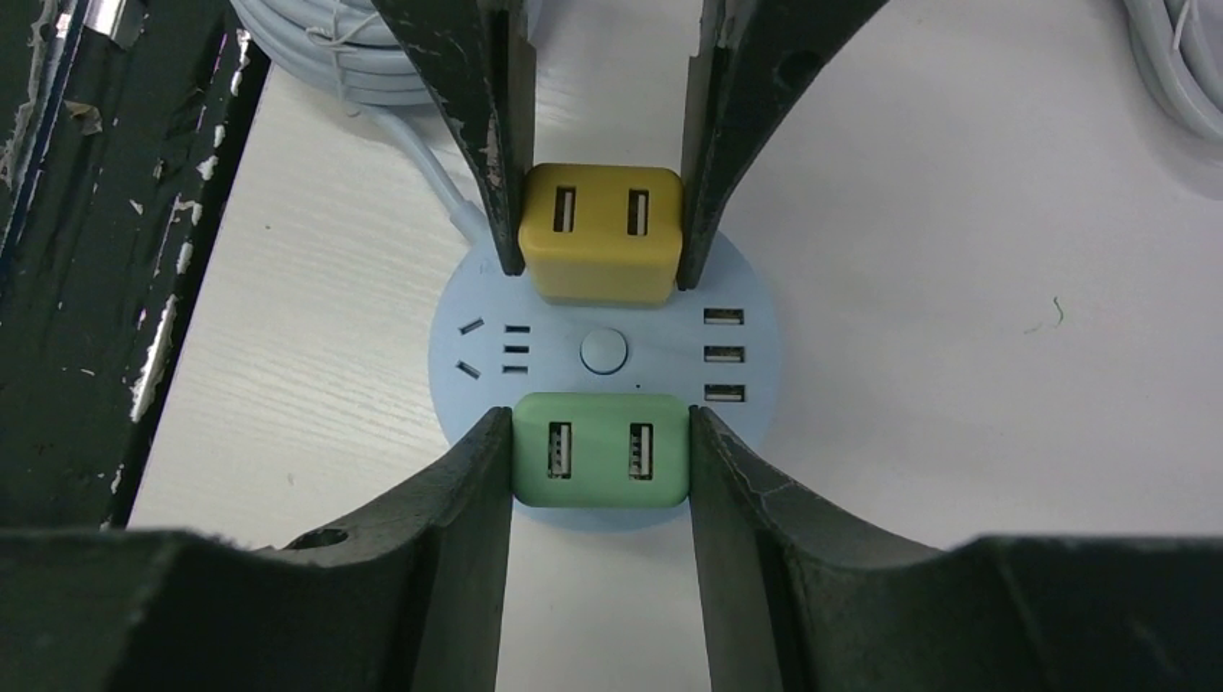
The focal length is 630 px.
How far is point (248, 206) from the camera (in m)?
0.226
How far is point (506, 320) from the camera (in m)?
0.191
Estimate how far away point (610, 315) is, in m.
0.189
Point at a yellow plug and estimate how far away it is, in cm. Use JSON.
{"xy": [600, 238], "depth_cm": 14.9}
